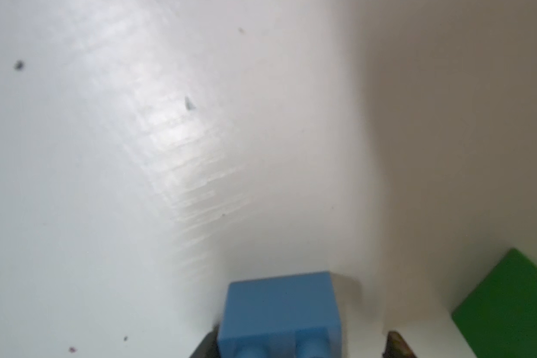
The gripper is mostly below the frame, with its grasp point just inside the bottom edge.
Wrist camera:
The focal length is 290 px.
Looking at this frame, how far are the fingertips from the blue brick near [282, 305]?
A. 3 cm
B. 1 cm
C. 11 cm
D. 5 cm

A. 3 cm

